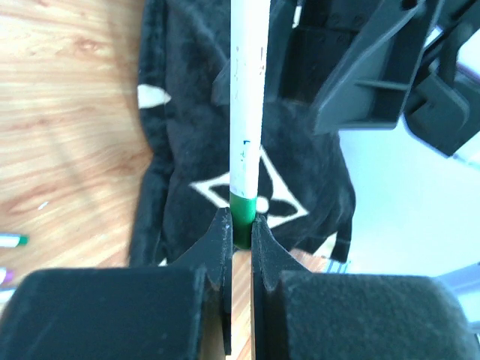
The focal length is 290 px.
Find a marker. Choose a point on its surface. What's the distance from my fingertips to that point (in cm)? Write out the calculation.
Where the fingertips would meet: pixel (243, 219), depth ≈ 14.9 cm
Marker: pixel (250, 14), depth ≈ 9.1 cm
Ahead = object depth − fingertip depth = 9.1 − 14.9 = -5.8 cm
Right of the fingertips ≈ 0.3 cm
Down from the fingertips ≈ -7.1 cm
Distance = √(ahead² + right² + down²) = √((-5.8)² + 0.3² + (-7.1)²) = 9.2 cm
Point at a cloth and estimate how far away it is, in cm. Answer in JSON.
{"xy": [305, 202], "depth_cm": 39.5}
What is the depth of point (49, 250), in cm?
28.0
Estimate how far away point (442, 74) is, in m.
0.227
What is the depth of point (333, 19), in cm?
18.5
